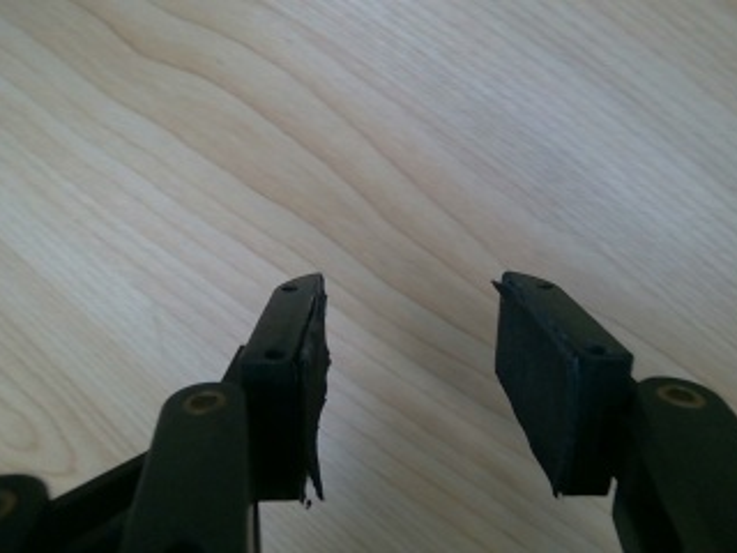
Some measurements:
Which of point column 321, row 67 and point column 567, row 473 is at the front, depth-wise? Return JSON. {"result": "point column 567, row 473"}
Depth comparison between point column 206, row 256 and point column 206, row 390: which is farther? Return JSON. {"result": "point column 206, row 256"}
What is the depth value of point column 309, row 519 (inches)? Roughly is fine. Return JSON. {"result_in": 5}
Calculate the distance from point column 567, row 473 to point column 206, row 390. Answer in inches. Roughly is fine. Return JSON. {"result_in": 2}
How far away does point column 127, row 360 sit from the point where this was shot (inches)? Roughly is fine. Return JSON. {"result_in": 6}
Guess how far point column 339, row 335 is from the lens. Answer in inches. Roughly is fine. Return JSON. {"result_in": 5}
